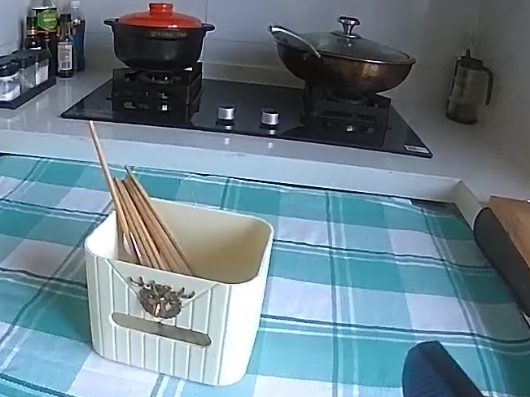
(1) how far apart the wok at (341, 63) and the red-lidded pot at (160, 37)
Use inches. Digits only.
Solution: 15.1
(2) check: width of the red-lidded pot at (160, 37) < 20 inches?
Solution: yes
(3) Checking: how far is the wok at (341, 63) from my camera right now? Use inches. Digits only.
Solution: 37.4
